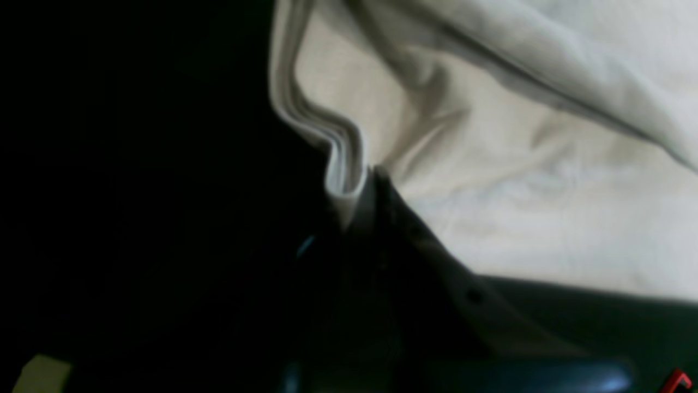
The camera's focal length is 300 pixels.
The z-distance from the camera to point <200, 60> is 100mm.
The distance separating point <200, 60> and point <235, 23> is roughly 17mm.
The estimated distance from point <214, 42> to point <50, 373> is 141mm.
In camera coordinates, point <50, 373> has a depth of 112mm.
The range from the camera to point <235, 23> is 100mm.
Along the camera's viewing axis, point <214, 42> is 99mm out.
